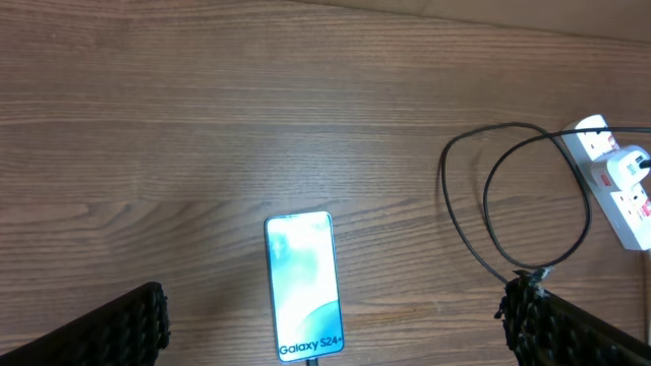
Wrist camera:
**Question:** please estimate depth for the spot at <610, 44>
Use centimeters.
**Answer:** ~53.5 cm

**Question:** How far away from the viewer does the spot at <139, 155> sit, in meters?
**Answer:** ~0.355 m

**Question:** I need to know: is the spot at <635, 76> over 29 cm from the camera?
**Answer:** Yes

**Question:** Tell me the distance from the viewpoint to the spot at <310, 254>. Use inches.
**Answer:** ~14.7 in

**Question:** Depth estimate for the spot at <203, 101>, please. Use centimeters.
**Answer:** ~37.7 cm

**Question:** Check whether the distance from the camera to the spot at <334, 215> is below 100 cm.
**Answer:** Yes

